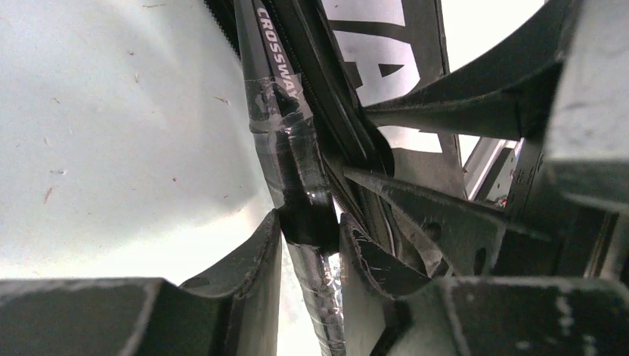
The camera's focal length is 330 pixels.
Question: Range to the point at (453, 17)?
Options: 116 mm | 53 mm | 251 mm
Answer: 251 mm

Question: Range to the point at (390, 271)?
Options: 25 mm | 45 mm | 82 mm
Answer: 82 mm

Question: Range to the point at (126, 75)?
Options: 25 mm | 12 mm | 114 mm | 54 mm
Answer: 114 mm

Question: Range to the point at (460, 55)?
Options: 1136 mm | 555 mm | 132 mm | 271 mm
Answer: 271 mm

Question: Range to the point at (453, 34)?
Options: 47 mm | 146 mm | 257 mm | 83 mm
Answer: 257 mm

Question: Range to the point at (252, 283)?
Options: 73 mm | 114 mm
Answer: 73 mm

